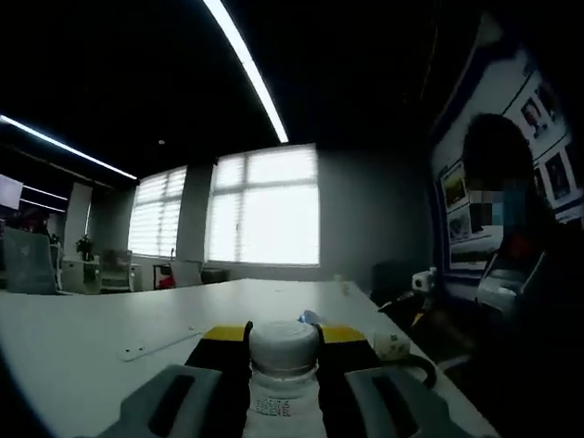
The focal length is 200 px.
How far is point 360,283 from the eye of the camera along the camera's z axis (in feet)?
7.512

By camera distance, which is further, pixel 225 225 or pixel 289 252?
pixel 225 225

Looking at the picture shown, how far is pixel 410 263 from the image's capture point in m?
2.182

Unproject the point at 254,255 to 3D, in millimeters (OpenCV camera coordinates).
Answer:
(-530, 514, 2711)

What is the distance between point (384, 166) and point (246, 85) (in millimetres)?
2105

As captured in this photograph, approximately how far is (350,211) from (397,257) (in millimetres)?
868

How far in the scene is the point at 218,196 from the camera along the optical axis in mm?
3040

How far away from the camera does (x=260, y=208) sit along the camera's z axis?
283.2 cm

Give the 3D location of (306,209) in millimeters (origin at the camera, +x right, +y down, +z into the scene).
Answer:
(196, -133, 2691)

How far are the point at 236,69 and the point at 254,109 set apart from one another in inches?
29.38

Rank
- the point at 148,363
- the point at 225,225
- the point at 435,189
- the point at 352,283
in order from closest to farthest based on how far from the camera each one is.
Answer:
1. the point at 148,363
2. the point at 352,283
3. the point at 435,189
4. the point at 225,225

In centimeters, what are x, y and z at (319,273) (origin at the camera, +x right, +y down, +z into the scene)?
(35.1, 69.0, 243.7)

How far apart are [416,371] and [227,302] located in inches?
32.68

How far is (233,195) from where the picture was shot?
2.976m

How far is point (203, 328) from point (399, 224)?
8.224 feet

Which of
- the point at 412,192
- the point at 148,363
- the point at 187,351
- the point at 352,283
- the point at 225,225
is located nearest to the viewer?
the point at 148,363

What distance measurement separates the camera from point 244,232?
2.811 m

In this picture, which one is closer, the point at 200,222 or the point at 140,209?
the point at 200,222

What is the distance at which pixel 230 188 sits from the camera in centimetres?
301.5

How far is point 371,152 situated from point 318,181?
0.909 metres

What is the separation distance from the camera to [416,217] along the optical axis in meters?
2.269

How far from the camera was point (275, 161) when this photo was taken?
2946mm

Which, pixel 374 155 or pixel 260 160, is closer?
pixel 374 155
